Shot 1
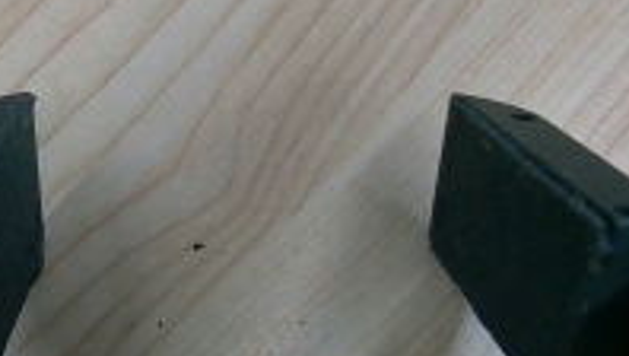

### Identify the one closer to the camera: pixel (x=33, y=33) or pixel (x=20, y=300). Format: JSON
{"estimate": "pixel (x=20, y=300)"}

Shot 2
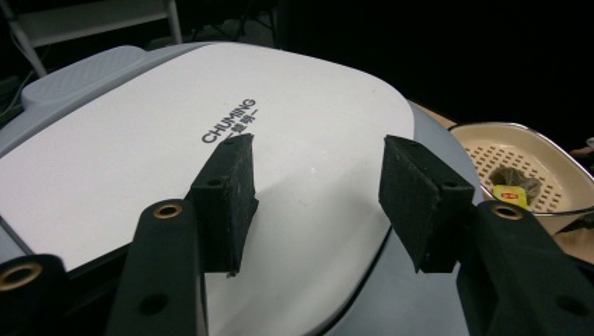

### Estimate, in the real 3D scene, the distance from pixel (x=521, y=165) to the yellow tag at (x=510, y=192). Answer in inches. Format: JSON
{"estimate_in": 2.8}

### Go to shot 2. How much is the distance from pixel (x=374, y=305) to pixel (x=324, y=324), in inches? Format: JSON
{"estimate_in": 0.7}

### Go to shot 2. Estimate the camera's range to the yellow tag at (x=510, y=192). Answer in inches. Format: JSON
{"estimate_in": 12.8}

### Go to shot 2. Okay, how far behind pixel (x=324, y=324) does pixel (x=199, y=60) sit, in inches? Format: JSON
{"estimate_in": 3.7}

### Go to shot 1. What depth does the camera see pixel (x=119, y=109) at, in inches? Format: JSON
{"estimate_in": 4.4}

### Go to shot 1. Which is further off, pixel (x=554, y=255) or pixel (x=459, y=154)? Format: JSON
{"estimate": "pixel (x=459, y=154)"}

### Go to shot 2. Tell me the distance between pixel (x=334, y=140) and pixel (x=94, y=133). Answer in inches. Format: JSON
{"estimate_in": 4.4}

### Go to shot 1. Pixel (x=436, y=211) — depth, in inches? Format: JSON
{"estimate_in": 4.2}

